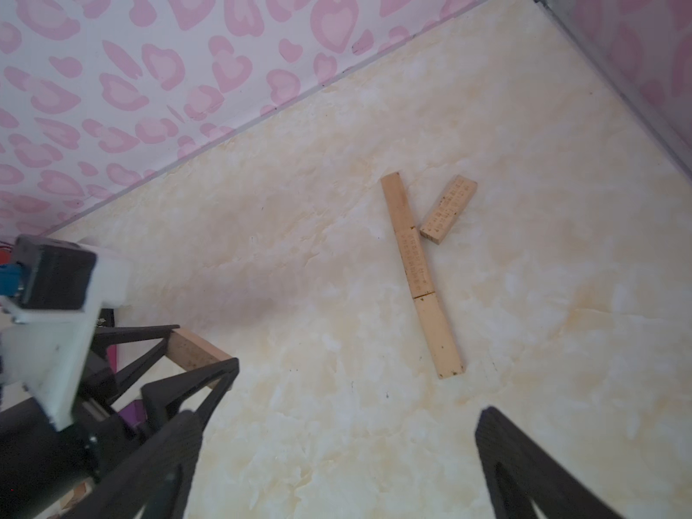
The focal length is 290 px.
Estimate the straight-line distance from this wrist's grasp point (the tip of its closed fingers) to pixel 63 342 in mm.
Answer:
158

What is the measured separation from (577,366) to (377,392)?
0.178m

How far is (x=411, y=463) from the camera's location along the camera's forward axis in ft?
0.904

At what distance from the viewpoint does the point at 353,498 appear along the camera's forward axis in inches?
11.03

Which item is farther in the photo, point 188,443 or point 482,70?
point 482,70

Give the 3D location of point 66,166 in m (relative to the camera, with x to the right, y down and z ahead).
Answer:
(-0.543, -0.168, 0.537)

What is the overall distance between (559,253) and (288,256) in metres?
0.305

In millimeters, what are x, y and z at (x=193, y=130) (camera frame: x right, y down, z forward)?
(-291, -227, 537)

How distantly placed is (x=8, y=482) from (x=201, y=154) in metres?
0.504

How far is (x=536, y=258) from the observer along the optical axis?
0.988 feet

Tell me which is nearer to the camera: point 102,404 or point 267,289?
point 102,404

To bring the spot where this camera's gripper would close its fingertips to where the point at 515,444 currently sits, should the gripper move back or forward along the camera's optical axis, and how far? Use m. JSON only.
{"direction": "back", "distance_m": 0.017}

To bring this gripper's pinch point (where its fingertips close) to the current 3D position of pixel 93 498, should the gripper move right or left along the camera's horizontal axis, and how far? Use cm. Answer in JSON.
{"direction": "left", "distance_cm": 5.0}

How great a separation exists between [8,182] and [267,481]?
71.8cm

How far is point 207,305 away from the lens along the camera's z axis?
0.412 meters

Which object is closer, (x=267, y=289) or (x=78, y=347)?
(x=78, y=347)

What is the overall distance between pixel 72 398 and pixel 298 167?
1.192 ft

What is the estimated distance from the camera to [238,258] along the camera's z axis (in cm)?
42.2

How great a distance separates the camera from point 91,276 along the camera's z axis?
150mm

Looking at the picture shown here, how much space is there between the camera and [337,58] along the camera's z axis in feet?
1.594

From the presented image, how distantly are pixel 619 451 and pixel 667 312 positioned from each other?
0.115 m

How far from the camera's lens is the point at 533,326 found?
283mm

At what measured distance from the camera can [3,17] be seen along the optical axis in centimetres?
35.1

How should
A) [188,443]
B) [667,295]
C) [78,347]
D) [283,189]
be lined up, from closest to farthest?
[188,443]
[78,347]
[667,295]
[283,189]

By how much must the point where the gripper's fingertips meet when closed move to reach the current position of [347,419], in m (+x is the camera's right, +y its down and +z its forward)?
(0.004, 0.105, 0.210)

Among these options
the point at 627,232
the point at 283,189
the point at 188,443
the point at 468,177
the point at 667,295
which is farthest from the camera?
the point at 283,189

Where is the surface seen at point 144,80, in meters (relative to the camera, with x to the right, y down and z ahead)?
(-0.323, -0.266, 0.448)
